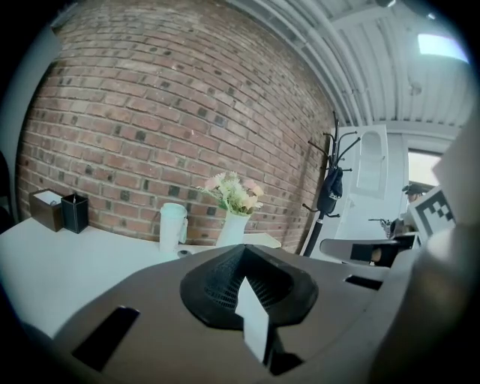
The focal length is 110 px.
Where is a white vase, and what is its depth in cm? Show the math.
Position in the image: (234, 227)
Endpoints: (223, 228), (243, 233)
Size in pixels = √((243 - 223)² + (233 - 228)²) = 21 px
Physical size ≈ 6.7 cm
Distance = focal length × physical size / size in pixels = 110 × 6.7 / 21 = 35.1 cm
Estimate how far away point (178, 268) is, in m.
0.06
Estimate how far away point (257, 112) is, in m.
0.54
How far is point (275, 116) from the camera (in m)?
0.61
